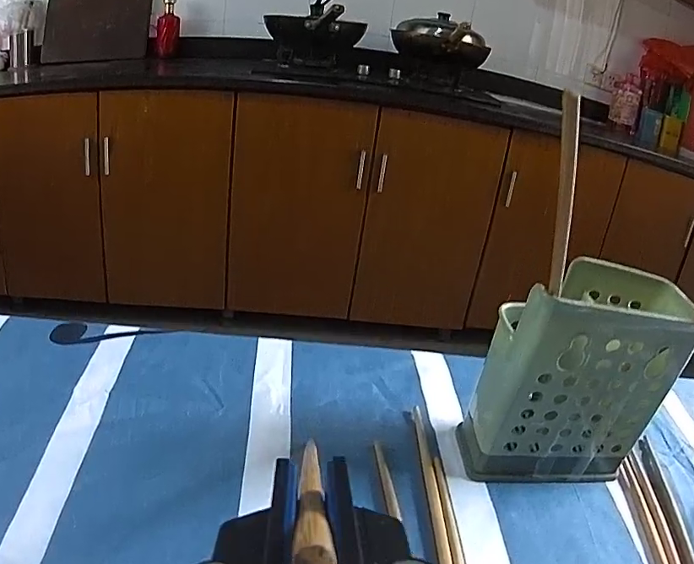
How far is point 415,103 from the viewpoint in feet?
4.421

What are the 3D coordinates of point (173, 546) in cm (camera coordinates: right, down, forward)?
(-9.4, 14.2, 24.4)

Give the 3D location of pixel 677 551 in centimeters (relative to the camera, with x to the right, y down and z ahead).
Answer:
(24.0, 17.9, 27.5)

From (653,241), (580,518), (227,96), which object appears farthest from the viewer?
(653,241)

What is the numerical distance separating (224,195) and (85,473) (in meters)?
1.209

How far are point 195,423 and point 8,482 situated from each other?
135 millimetres

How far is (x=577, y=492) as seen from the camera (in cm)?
32.5

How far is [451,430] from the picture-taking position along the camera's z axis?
1.212 feet

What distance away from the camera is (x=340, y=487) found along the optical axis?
10.4cm

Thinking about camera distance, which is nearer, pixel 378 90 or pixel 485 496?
pixel 485 496

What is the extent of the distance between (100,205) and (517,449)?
1394mm

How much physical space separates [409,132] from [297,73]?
1.171 ft

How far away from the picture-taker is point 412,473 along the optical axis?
325 millimetres

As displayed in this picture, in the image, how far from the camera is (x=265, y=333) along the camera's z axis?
5.275 ft

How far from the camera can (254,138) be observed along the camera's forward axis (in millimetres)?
1353

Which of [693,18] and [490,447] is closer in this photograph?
[490,447]

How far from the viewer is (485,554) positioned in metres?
0.271

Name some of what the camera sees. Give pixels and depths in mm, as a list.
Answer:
- chopstick (310, 516): 104 mm
